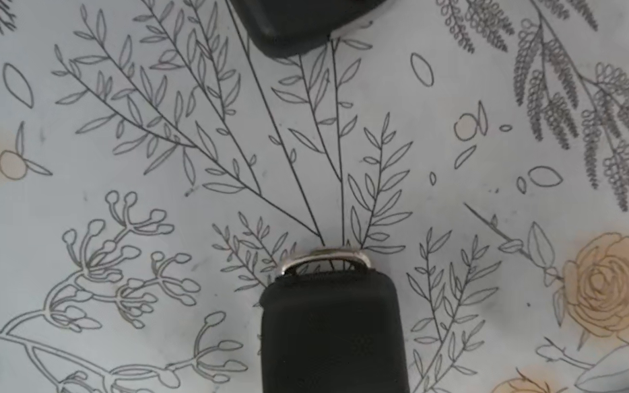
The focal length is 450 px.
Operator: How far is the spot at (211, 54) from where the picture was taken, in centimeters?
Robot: 10.9 cm
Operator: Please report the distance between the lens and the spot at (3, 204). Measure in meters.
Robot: 0.117 m
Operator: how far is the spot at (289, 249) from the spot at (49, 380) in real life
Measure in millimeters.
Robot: 68 mm
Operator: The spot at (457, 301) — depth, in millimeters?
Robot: 113 mm
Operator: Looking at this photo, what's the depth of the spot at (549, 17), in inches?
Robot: 4.0 in
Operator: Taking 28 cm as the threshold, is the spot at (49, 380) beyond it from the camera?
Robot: nope
